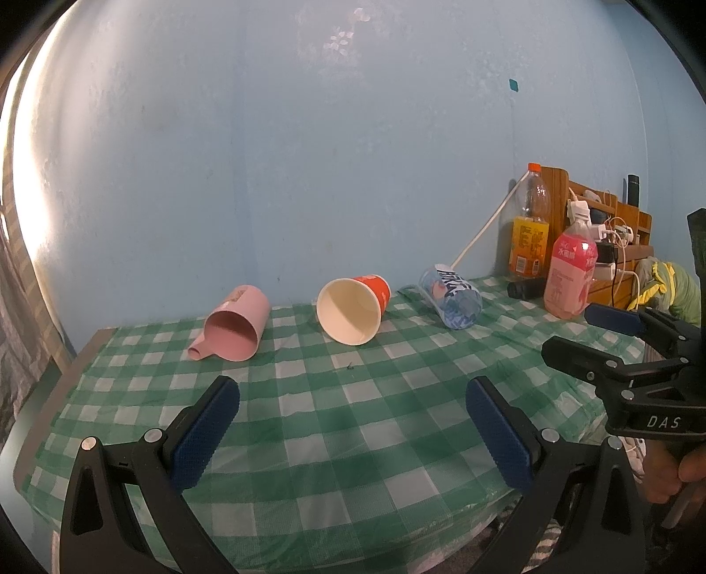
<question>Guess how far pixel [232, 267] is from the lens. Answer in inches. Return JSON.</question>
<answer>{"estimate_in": 16.6}</answer>
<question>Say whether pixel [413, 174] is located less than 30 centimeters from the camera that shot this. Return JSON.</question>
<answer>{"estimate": false}</answer>
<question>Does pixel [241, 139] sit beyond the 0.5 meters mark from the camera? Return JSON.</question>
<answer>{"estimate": false}</answer>
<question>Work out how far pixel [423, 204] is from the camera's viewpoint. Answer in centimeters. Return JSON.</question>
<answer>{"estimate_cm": 46.6}</answer>
